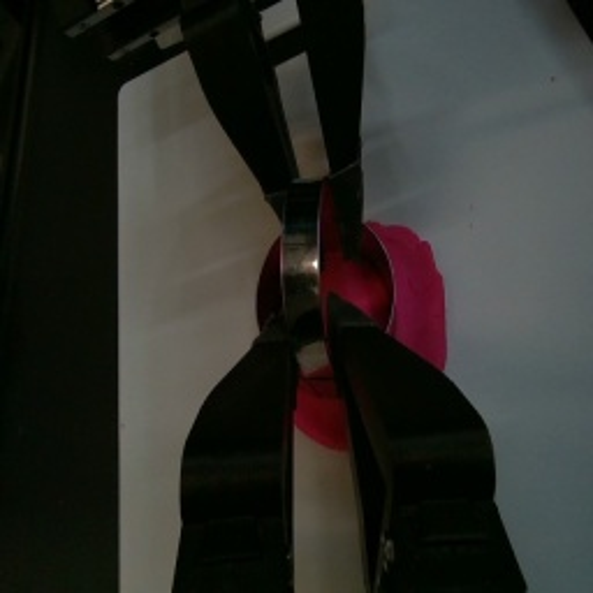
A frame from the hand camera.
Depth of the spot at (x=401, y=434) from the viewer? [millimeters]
74mm
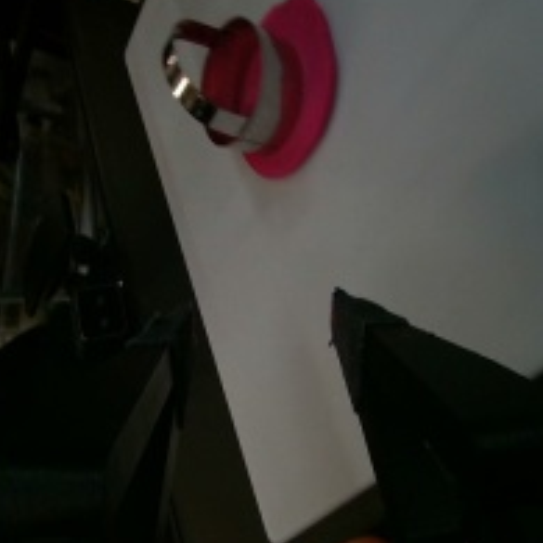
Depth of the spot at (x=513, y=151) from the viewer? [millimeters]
189mm
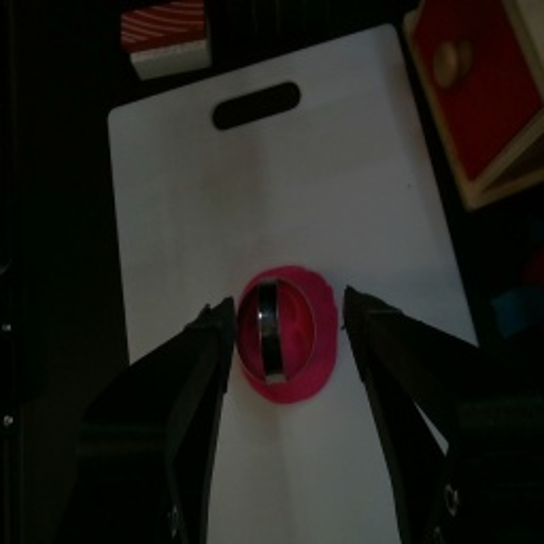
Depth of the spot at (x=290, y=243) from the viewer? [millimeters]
275mm
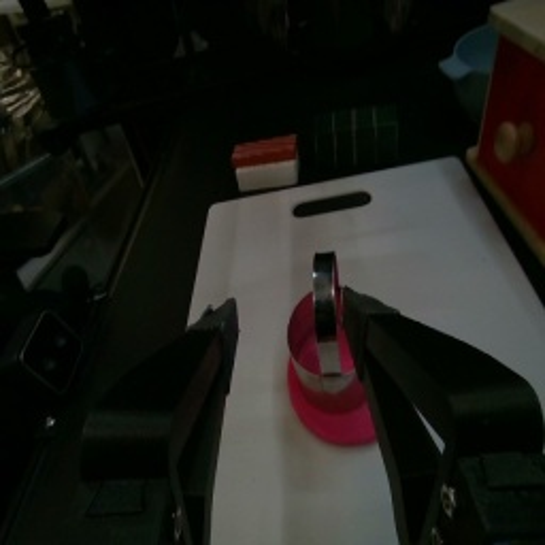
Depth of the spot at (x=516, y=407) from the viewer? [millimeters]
71mm
